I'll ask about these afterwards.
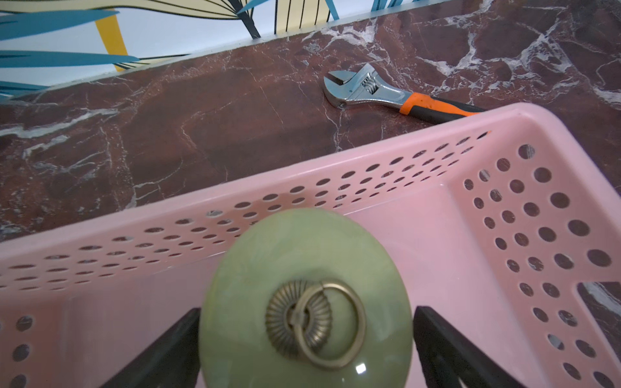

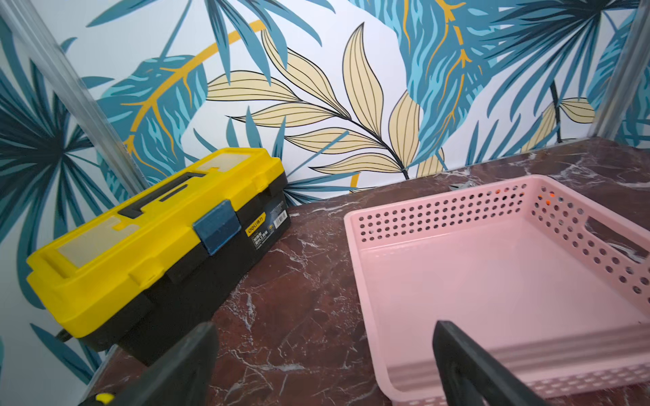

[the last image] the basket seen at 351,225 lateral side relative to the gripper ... right
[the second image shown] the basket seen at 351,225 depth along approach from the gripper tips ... 250 millimeters
